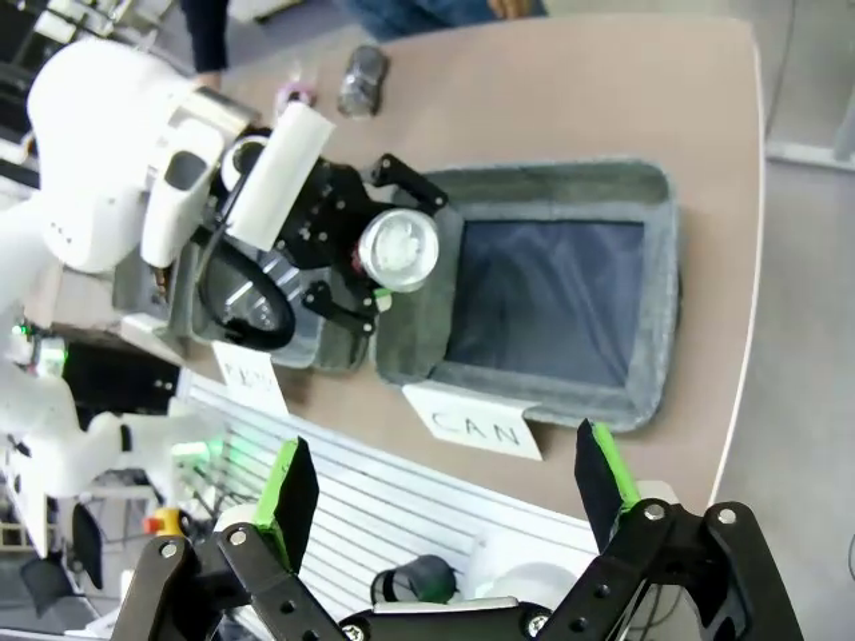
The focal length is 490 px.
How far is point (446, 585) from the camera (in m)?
0.619
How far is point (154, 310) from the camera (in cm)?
90.1
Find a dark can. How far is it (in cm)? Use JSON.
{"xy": [360, 78], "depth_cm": 64.7}
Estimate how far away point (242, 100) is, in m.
0.892
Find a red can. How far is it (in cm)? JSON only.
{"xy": [398, 247], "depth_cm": 29.6}
